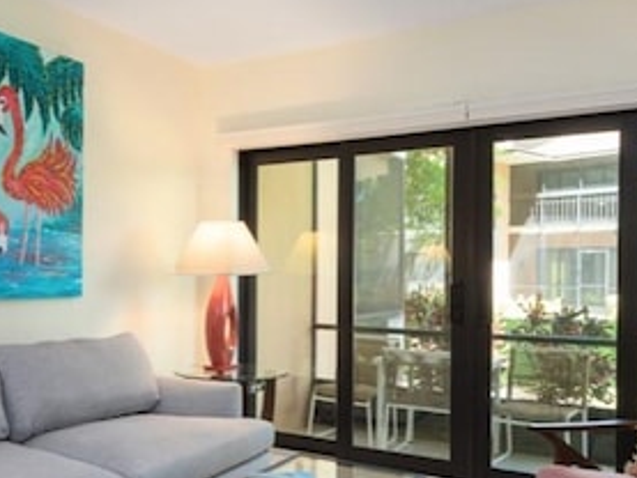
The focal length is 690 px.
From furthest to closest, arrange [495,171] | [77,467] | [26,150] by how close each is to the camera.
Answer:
[495,171] → [26,150] → [77,467]

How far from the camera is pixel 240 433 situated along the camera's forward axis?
300 centimetres

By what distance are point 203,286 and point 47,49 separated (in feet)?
5.74

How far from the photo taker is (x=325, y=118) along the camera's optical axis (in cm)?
412

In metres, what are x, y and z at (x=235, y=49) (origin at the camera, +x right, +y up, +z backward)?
(-0.52, 1.13, -4.19)

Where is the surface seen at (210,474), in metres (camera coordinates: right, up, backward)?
(-0.45, -0.98, -2.76)

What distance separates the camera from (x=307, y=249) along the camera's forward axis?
4377mm

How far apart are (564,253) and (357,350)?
1288mm

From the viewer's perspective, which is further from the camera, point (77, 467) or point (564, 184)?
point (564, 184)

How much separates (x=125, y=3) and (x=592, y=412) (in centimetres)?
310

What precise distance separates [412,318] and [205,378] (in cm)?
124

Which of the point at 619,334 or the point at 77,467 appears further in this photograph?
the point at 619,334

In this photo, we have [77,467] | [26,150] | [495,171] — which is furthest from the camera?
[495,171]

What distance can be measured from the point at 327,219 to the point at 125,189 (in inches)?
49.2

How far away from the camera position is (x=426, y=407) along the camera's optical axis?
13.0 feet

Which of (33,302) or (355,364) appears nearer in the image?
(33,302)

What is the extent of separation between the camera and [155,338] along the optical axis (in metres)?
4.02

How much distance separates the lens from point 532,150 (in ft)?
12.2

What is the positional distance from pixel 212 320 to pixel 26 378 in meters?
1.25

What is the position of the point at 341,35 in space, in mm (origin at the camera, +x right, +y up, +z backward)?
(111, 1139, -3991)

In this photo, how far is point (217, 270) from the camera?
361cm

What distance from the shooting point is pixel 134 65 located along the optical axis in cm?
393

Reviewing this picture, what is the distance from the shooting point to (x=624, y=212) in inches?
137
